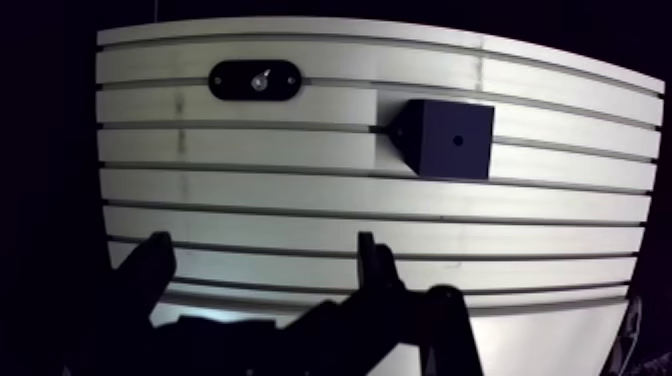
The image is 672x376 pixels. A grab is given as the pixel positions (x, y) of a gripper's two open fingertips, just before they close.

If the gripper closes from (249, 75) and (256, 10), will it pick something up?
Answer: No

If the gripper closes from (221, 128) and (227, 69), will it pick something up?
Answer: No

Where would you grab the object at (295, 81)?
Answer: [[246, 113], [259, 48]]

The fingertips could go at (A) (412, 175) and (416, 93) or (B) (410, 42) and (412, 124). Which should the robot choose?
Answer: A

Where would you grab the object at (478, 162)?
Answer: [[427, 93], [428, 177]]

